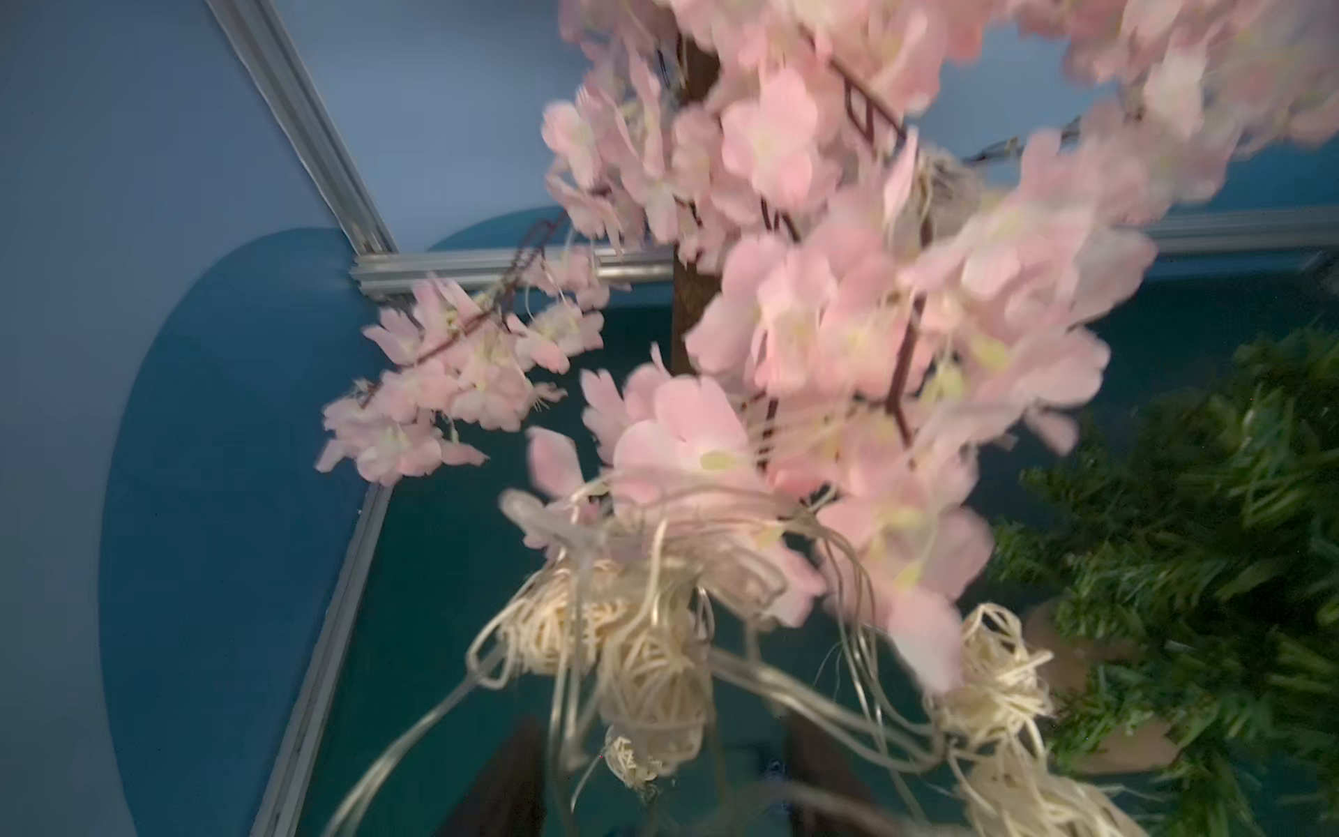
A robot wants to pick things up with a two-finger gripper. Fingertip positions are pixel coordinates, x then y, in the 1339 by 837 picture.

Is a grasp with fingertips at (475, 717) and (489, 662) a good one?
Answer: Yes

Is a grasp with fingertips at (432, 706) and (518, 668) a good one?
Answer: Yes

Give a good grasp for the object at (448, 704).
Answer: [[446, 688], [506, 688]]

